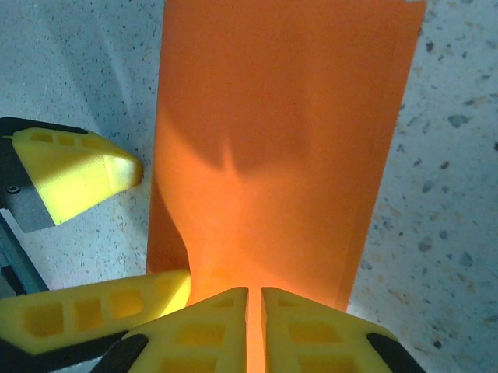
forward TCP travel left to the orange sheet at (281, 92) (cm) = 4.0
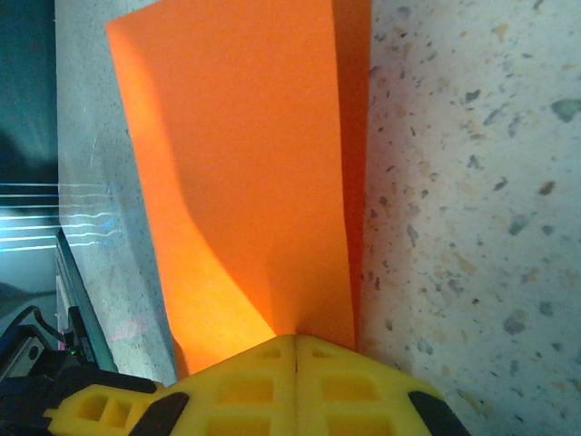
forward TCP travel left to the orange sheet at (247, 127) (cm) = 2.4
